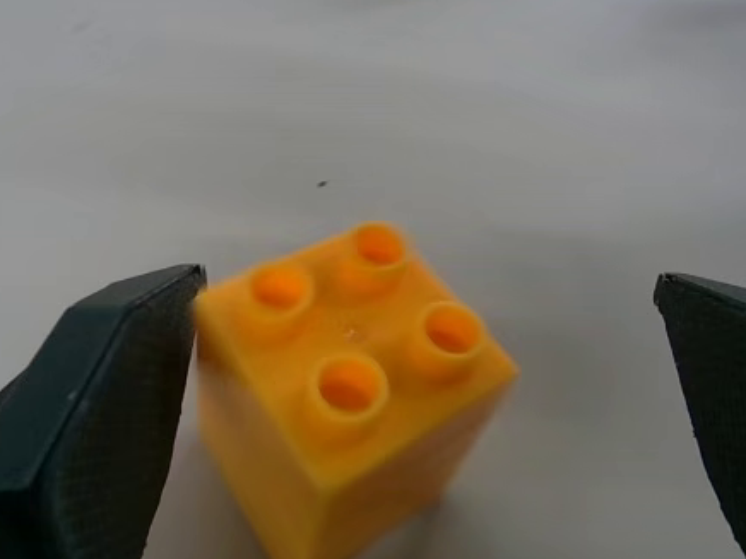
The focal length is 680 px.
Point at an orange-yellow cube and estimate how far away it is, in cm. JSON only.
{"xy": [353, 383], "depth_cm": 8.4}
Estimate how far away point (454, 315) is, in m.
0.089
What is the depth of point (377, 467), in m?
0.080
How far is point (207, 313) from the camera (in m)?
0.090
